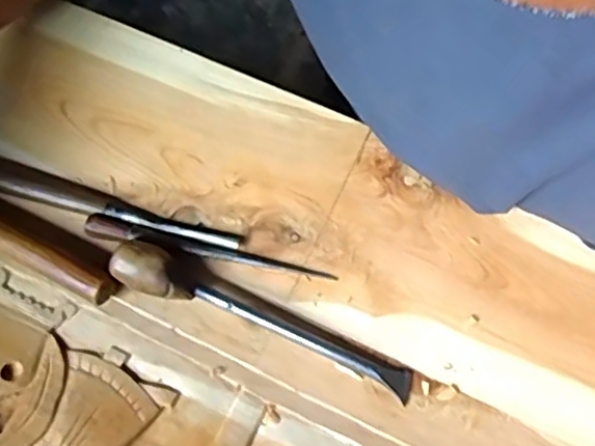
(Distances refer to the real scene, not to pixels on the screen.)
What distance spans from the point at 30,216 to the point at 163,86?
120 mm

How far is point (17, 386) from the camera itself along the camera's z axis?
0.386 meters

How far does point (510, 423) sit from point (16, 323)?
0.965 ft

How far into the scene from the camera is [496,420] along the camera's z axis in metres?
0.387

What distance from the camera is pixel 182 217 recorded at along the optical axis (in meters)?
0.434

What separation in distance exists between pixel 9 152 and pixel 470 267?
310 millimetres

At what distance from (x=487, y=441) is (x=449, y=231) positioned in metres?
0.122

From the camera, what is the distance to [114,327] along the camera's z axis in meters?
0.410

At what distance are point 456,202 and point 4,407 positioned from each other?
286 mm

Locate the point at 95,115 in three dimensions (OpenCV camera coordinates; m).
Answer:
(-0.135, -0.072, 0.457)

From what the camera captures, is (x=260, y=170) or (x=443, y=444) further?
(x=260, y=170)

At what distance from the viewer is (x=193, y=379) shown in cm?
39.7

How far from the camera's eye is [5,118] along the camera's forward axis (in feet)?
1.517

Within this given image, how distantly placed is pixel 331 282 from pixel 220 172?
0.331ft

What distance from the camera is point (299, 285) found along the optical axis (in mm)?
416

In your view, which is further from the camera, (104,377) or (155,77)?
(155,77)

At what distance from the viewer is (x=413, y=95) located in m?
0.359

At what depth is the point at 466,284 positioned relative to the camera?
0.405m

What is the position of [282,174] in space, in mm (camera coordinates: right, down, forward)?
(-9, -31, 432)

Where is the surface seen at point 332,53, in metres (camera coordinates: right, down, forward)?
(0.020, -0.096, 0.386)
